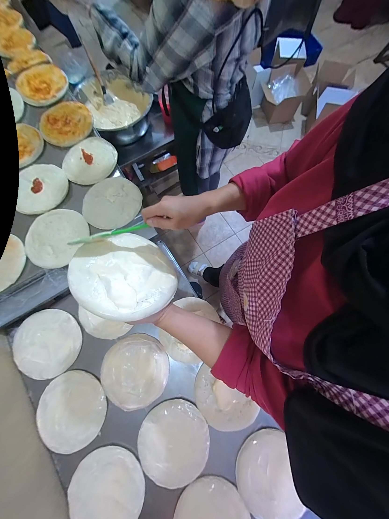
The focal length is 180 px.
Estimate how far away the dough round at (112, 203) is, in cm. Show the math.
Edge pixels: (82, 202), (142, 202)
Real size ≈ 20.4 cm
Size in the image = 142 - 82 = 60 px
Distance from the camera = focal length · real size / size in the image = 180 · 20.4 / 60 = 61.2 cm
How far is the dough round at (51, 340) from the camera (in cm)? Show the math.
Edge pixels: (47, 309), (47, 380)
Real size ≈ 22.7 cm
Size in the image = 380 - 309 = 71 px
Distance from the camera = focal length · real size / size in the image = 180 · 22.7 / 71 = 57.5 cm
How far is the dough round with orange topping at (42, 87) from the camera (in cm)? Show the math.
Edge pixels: (15, 84), (68, 84)
Real size ≈ 23.1 cm
Size in the image = 68 - 15 = 53 px
Distance from the camera = focal length · real size / size in the image = 180 · 23.1 / 53 = 78.5 cm
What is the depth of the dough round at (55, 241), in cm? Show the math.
Edge pixels: (25, 235), (89, 235)
Real size ≈ 20.5 cm
Size in the image = 89 - 25 = 64 px
Distance from the camera = focal length · real size / size in the image = 180 · 20.5 / 64 = 57.7 cm
